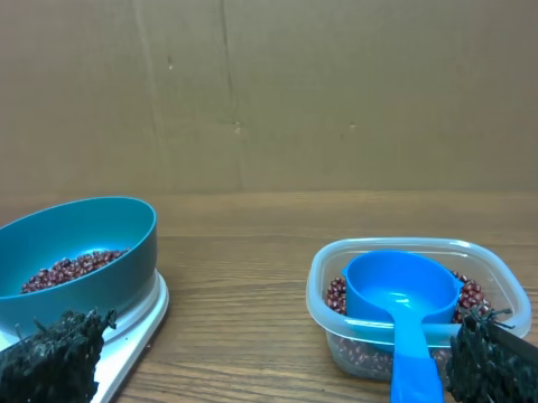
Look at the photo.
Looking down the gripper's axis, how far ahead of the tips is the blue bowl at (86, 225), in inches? 11.3
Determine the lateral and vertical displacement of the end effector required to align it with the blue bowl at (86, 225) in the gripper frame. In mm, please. left: 222 and down: 126
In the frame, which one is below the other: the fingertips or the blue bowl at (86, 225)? The fingertips
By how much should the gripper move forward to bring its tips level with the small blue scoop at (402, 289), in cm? 18.7
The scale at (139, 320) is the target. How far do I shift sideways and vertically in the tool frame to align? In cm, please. left: 13.4 and down: 17.3
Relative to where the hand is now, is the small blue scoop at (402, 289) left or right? right
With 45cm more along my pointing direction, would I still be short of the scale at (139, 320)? No
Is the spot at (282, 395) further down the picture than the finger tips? Yes
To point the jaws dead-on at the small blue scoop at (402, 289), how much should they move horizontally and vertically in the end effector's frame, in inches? right: 4.2 and down: 5.3
